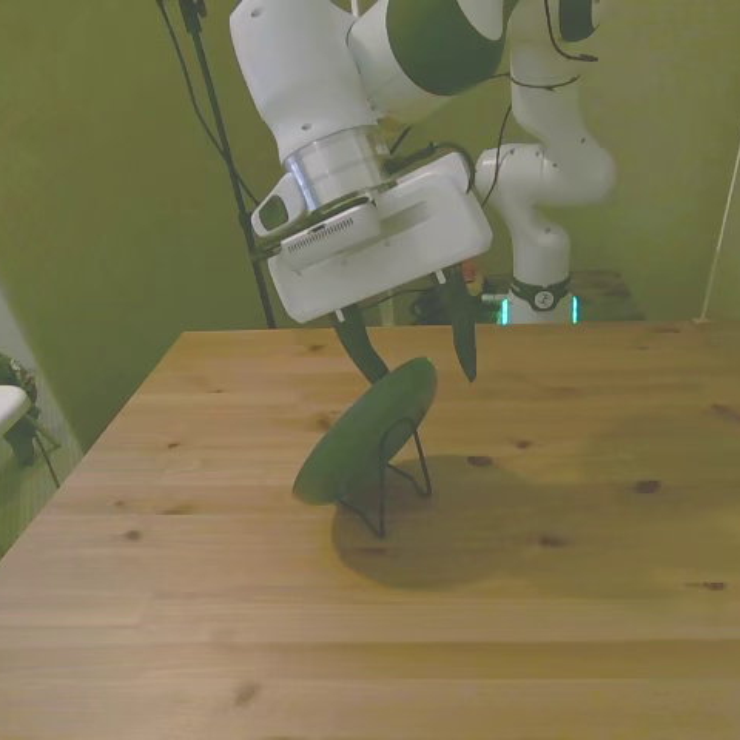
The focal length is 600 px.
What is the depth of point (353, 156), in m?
0.460
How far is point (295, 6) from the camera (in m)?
0.440
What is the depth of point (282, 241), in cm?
51.0
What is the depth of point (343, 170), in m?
0.459
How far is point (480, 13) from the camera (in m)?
0.448
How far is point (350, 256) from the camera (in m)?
0.503
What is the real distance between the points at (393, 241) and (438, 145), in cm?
8.2
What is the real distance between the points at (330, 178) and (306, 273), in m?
0.096
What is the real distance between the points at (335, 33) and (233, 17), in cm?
7.6
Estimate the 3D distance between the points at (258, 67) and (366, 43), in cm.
9.0
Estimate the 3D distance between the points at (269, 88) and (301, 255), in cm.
13.3
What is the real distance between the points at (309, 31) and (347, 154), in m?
0.091
